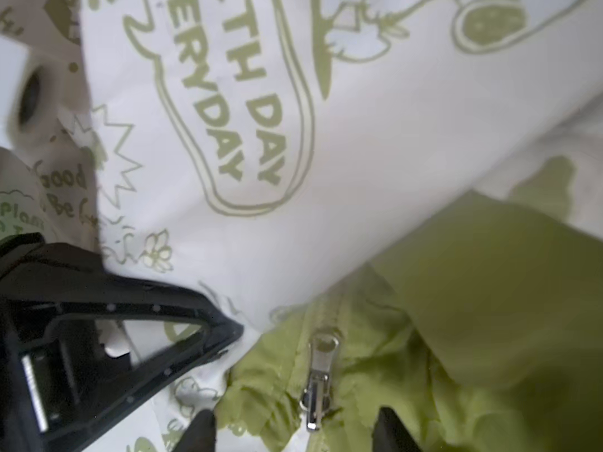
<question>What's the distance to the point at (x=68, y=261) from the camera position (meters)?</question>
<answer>The point at (x=68, y=261) is at a depth of 0.141 meters.</answer>
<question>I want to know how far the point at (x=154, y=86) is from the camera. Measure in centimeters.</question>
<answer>Along the camera's viewing axis, the point at (x=154, y=86) is 8.9 centimeters out.</answer>
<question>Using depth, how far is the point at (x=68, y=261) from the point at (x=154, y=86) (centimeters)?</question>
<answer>The segment joining the point at (x=68, y=261) and the point at (x=154, y=86) has a length of 8.7 centimeters.</answer>
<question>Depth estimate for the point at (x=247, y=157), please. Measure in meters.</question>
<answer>The point at (x=247, y=157) is at a depth of 0.094 meters.</answer>
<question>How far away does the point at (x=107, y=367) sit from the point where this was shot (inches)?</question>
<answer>The z-distance from the camera to the point at (x=107, y=367) is 6.0 inches.</answer>
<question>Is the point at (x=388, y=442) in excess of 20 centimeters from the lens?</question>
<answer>no</answer>
